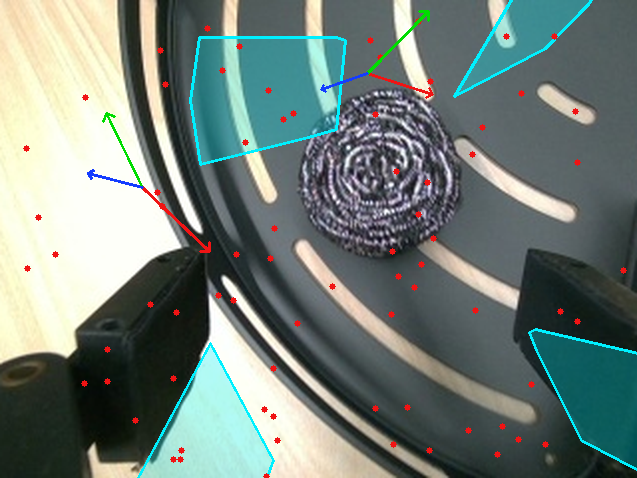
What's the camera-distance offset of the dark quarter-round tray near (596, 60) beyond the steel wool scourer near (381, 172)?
about 3.0 centimetres
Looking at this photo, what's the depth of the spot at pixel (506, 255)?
about 17.6 centimetres
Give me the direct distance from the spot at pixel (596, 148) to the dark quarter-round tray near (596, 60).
about 3.7 centimetres
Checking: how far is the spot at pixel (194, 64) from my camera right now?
about 20.4 centimetres
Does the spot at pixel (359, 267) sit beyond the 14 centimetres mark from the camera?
yes
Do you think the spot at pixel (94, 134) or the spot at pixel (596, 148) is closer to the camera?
the spot at pixel (596, 148)
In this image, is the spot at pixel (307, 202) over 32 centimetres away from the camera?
no
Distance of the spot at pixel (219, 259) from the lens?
about 18.9 centimetres
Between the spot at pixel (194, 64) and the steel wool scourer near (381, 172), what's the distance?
about 11.5 centimetres
